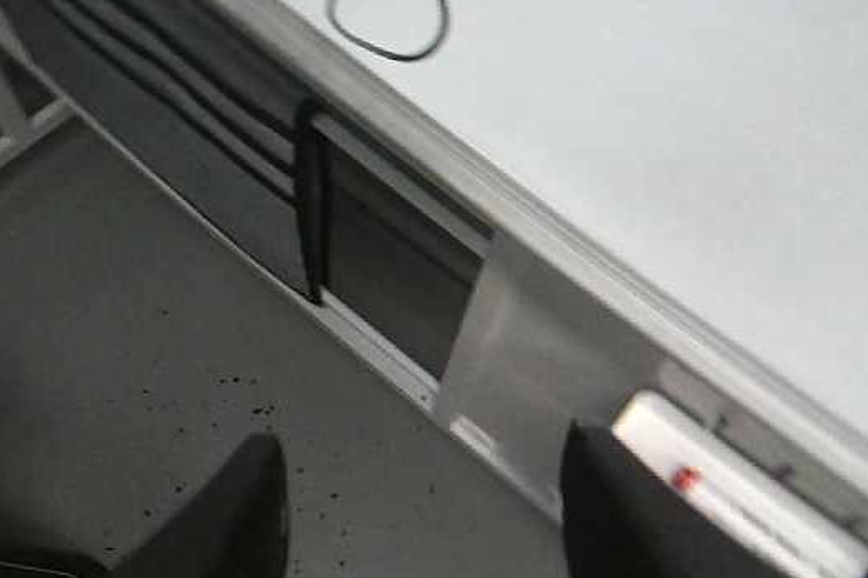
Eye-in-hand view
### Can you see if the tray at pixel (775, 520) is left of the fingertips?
Nope

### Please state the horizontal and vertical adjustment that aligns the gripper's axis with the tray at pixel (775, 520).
Right 178 mm / down 198 mm

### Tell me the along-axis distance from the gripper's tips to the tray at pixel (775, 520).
244 mm

